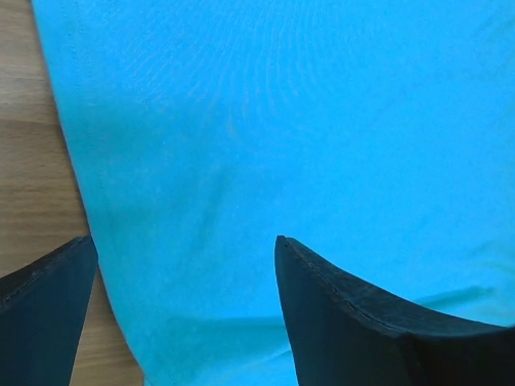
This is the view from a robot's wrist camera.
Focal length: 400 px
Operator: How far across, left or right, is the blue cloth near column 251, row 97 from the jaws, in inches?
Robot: 1.4 right
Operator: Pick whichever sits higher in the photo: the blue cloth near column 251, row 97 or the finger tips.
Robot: the blue cloth near column 251, row 97
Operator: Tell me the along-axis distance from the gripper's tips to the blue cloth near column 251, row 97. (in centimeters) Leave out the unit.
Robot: 11.3
